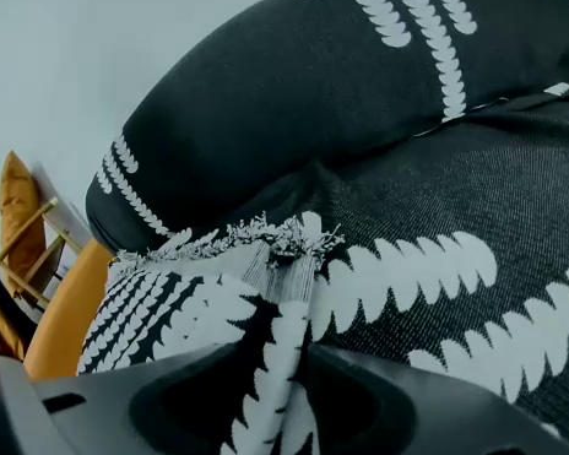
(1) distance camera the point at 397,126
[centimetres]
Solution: 24.8
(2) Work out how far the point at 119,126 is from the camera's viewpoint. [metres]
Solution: 0.321
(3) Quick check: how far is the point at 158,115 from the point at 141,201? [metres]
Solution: 0.199
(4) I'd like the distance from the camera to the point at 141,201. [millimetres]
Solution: 369
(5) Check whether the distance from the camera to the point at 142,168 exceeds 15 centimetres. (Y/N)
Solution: Y
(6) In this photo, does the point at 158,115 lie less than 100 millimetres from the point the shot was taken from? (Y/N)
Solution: N
